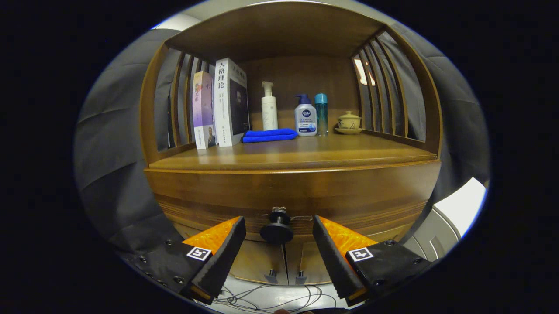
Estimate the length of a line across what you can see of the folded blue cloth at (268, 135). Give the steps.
Actual size ≈ 13.4 cm
Edges: (243, 137), (297, 133)
Size in the image = √((297 - 243)² + (137 - 133)²) = 54 px
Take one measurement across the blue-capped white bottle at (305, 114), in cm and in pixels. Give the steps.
Actual size ≈ 6.1 cm
Edges: (294, 116), (316, 114)
Size in the image = √((316 - 294)² + (116 - 114)²) = 22 px
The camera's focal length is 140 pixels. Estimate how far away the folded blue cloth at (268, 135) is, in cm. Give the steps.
Depth = focal length · actual size / size in the image = 140 · 13.4 / 54 = 34.7 cm
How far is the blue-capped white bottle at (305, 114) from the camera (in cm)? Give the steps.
Depth = focal length · actual size / size in the image = 140 · 6.1 / 22 = 38.8 cm
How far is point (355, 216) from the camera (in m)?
0.167
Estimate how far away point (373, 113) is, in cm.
35.3
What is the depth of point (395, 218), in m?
0.165
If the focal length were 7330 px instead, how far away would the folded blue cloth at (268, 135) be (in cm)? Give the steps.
Depth = focal length · actual size / size in the image = 7330 · 13.4 / 54 = 1818.9 cm
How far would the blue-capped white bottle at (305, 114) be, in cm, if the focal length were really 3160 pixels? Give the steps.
Depth = focal length · actual size / size in the image = 3160 · 6.1 / 22 = 876.2 cm
